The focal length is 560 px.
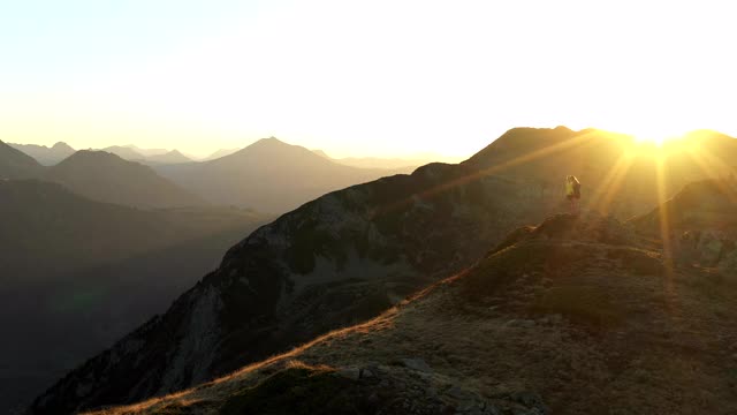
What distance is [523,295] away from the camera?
3356 centimetres

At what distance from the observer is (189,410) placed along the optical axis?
21922 mm

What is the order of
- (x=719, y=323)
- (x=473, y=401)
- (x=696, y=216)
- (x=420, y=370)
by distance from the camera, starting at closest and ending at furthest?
(x=473, y=401), (x=420, y=370), (x=719, y=323), (x=696, y=216)

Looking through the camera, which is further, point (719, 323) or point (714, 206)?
point (714, 206)

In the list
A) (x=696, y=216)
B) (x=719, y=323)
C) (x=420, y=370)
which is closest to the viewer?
(x=420, y=370)

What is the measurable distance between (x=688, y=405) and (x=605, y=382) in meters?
3.05

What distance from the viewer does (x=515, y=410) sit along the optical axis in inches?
794

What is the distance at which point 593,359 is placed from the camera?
25.2 meters

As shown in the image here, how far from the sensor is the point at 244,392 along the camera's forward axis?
70.6ft

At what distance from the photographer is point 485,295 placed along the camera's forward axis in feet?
115

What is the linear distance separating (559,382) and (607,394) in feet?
6.24

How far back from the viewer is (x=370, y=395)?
62.8ft

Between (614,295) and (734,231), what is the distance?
38087 millimetres

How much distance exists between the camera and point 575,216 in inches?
1784

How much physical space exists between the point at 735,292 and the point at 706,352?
9.89 metres

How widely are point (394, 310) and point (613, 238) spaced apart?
60.7 ft

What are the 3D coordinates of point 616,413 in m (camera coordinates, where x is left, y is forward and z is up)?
(-9.42, 21.17, -7.80)

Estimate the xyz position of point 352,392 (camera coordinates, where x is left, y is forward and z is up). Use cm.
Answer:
(54, 1948, -645)

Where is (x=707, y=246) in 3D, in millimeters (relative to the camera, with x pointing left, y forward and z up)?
(-31681, 52125, -3604)

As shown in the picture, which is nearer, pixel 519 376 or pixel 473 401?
pixel 473 401

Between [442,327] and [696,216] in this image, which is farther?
[696,216]

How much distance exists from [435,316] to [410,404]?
15.1 meters

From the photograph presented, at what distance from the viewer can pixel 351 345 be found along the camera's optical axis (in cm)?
2966
